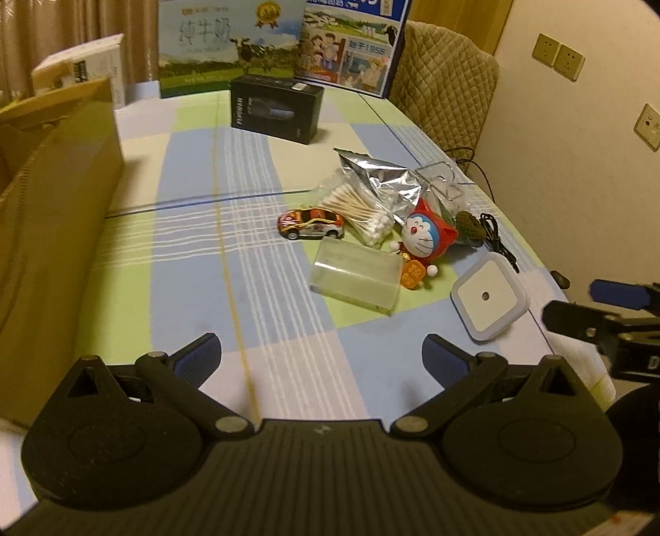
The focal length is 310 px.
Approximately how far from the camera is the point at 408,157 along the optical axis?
44.2 centimetres

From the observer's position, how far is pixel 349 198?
315 millimetres

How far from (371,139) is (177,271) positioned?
354 mm

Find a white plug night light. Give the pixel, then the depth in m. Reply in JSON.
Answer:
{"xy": [489, 297], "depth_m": 0.237}

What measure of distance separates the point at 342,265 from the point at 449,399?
18.1 cm

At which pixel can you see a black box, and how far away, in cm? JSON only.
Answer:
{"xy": [276, 108], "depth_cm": 37.9}

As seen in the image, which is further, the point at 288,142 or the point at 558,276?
the point at 558,276

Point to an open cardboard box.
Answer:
(50,231)

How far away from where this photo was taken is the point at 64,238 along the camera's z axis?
17.9 centimetres

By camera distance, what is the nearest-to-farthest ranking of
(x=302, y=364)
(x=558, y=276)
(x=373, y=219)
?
(x=302, y=364)
(x=373, y=219)
(x=558, y=276)

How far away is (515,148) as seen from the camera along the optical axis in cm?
76.1

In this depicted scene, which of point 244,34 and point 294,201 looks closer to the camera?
point 294,201

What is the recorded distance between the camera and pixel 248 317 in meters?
0.23

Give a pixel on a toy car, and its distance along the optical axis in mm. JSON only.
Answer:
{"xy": [312, 223], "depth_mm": 288}

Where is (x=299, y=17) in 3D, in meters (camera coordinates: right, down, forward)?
(-0.042, -0.457, 0.441)

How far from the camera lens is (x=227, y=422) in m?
0.06

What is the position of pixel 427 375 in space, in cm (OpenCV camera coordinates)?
(8.4, 9.2, 22.2)

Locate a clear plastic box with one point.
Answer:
(356, 277)

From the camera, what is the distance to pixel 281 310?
0.24 m

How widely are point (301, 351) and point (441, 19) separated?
0.87 m

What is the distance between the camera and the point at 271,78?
14.77 inches

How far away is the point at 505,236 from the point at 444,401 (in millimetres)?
371
